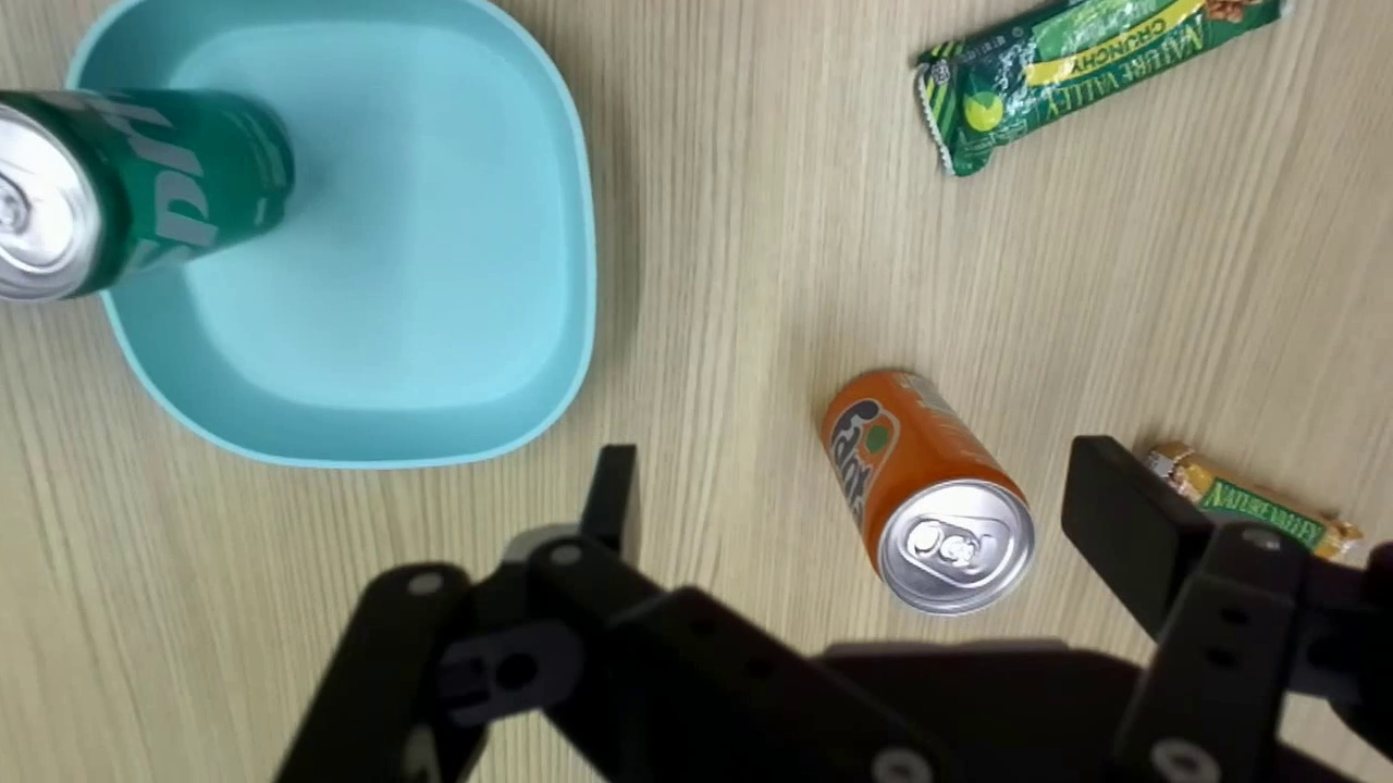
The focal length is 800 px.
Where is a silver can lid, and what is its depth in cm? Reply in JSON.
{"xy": [960, 531], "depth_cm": 26.5}
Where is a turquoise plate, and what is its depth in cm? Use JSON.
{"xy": [365, 344], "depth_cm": 34.2}
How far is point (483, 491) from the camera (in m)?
0.37
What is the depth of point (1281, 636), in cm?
9.1
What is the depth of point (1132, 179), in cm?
32.7
